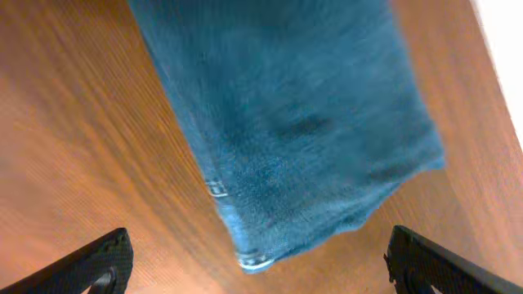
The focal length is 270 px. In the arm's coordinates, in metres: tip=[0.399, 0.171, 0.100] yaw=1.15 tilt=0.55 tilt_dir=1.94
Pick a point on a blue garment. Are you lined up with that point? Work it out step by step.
Blue garment: at (286, 73)
Spot straight below the gripper: (201, 181)
Offset right in the image ≈ 0.070 m
Offset up in the image ≈ 0.086 m
Image right, in the arm's axes = (cos(yaw), sin(yaw)) = (cos(1.15), sin(1.15)) = (0.408, 0.913)
Image up, in the arm's axes = (-sin(yaw), cos(yaw)) = (-0.913, 0.408)
Move = offset right * image right + offset up * image up = 0.070 * (0.408, 0.913) + 0.086 * (-0.913, 0.408) = (-0.050, 0.099) m
New position = tip + move = (0.399, 0.171) + (-0.050, 0.099) = (0.349, 0.270) m
Length of the move = sqrt((-0.050)^2 + 0.099^2) = 0.111 m
Lined up (within 0.02 m)? 0.111 >= 0.02, so no
